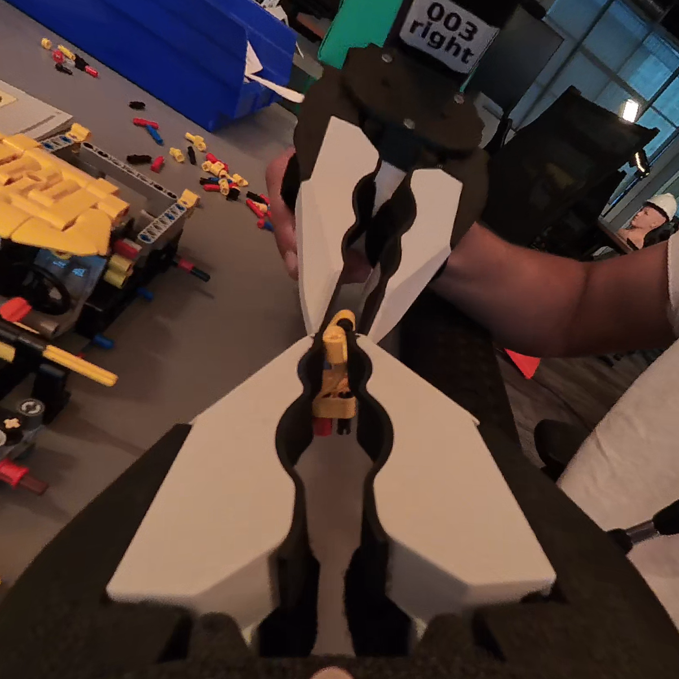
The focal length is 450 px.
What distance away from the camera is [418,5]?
21.4 cm

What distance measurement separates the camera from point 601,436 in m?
0.319

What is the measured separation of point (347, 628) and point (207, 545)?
139 millimetres

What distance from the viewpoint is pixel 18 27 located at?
1.441 feet

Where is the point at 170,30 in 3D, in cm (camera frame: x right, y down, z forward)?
(-15.5, -28.0, 45.1)

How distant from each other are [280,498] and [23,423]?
0.117 metres

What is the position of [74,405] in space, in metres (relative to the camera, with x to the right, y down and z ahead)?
(-0.110, 0.029, 0.187)

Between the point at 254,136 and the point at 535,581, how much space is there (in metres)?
0.582

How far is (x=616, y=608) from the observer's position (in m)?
0.059

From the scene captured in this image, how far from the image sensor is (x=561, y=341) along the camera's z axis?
0.408 meters

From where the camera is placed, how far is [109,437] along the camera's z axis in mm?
184

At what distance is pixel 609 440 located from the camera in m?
0.311

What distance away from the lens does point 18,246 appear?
18.3 cm

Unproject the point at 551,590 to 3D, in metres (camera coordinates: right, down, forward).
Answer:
(0.030, 0.036, 0.061)

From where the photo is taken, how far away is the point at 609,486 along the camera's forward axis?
0.289 m
